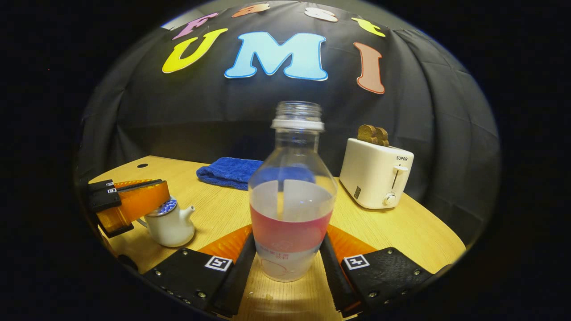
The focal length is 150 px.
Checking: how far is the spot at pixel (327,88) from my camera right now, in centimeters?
40.3 cm
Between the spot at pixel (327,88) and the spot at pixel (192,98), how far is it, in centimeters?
50.2 cm
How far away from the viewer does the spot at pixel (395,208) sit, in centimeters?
26.0 cm
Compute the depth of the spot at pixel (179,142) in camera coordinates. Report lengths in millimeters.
458 mm
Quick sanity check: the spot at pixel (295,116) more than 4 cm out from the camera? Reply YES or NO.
YES
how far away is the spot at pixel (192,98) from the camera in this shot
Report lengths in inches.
15.5 in
